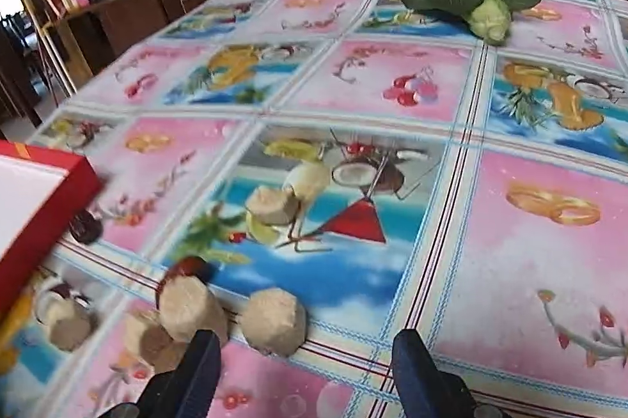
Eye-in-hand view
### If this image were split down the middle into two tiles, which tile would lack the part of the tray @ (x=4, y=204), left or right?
Right.

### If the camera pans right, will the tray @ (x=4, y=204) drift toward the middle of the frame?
No.

